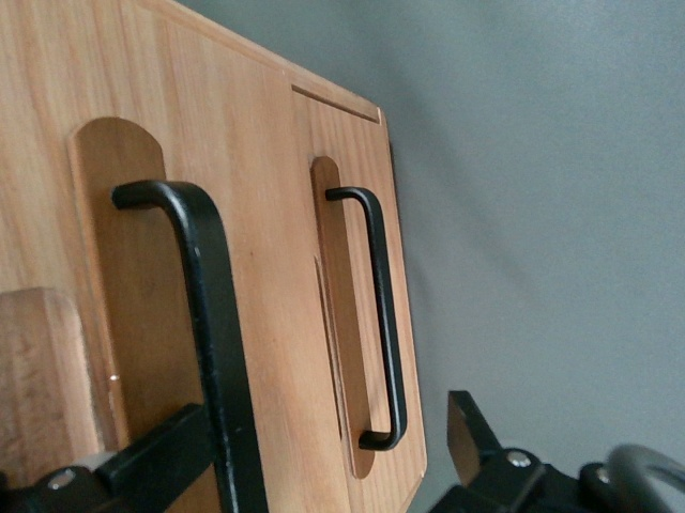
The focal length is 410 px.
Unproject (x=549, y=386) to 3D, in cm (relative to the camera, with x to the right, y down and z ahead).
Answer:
(16.3, 10.4, 33.0)

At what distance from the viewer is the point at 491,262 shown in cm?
33.9

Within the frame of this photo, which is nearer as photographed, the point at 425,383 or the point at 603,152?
the point at 603,152

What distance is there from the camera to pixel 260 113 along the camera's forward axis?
19.7cm

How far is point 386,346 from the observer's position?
0.786ft

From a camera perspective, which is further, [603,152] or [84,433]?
[603,152]

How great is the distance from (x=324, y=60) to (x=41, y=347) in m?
0.351

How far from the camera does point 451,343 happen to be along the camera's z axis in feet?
1.186

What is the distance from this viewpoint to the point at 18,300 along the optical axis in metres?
0.102

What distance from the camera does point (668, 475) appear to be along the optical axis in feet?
0.320

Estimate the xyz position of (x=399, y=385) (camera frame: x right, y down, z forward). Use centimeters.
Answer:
(3.1, 7.5, 24.1)

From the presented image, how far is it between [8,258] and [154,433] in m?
0.058

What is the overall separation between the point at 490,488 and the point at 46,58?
0.156m

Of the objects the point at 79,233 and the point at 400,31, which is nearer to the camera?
the point at 79,233

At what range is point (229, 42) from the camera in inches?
7.22

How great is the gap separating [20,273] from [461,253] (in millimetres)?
304

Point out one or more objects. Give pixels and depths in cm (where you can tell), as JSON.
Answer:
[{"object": "raised wooden lip", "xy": [43, 362], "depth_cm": 10.5}, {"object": "black wire handle", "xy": [203, 321]}]

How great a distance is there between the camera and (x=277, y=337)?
0.187m
